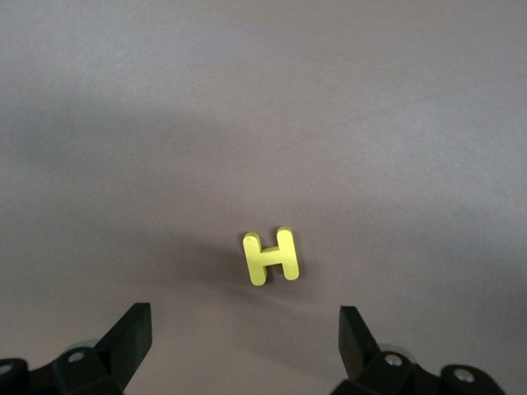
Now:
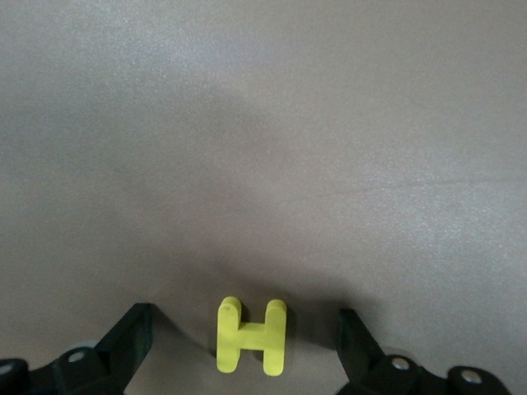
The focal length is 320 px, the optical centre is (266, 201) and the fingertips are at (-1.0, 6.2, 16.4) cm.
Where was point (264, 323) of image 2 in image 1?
[277, 243]
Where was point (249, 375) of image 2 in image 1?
[275, 285]
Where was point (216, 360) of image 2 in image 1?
[249, 276]
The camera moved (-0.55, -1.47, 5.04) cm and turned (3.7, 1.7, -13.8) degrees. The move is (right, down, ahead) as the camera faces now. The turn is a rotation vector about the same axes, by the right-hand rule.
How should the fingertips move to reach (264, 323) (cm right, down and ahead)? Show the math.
Match in image 1: (277, 243)
Lens distortion: small
Without the rotation = (277, 243) rotated by (-3.7, -1.7, 13.8) degrees = (255, 264)
Shift in y = 264 - 323 = -59 px
Pixels from centre = 264 - 201 = 63 px
Depth = (focal length * move down - pixels from centre * move ahead) / shift = (320 * (-1.47) - 63 * 5.04) / (-59) = (-470.4 - 317.52) / (-59) = -787.92 / (-59) = 13.4 cm
Right of the camera = (x - centre x) * depth / focal length = (264 - 266) * 13.4 / 320 = -0.1 cm
Down from the camera = (y - centre y) * depth / focal length = (323 - 201) * 13.4 / 320 = 5.1 cm
From the fingertips = (right, down, depth) - fingertips = (-0.1, 5.1, 13.4) - (-1.0, 6.2, 16.4) = (0.9, -1.1, -3.0) cm
Between the fingers? maybe
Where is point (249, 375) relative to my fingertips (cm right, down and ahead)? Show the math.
Match in image 1: (275, 285)
Lens distortion: small
Without the rotation = (275, 285) rotated by (-3.7, -1.7, 13.8) degrees = (242, 306)
Shift in y = 306 - 375 = -69 px
Pixels from centre = 306 - 201 = 105 px
Depth = (focal length * move down - pixels from centre * move ahead) / shift = (320 * (-1.47) - 105 * 5.04) / (-69) = (-470.4 - 529.2) / (-69) = -999.6 / (-69) = 14.5 cm
Right of the camera = (x - centre x) * depth / focal length = (249 - 266) * 14.5 / 320 = -0.8 cm
Down from the camera = (y - centre y) * depth / focal length = (375 - 201) * 14.5 / 320 = 7.9 cm
From the fingertips = (right, down, depth) - fingertips = (-0.8, 7.9, 14.5) - (-1.0, 6.2, 16.4) = (0.2, 1.7, -1.9) cm
Between the fingers? maybe
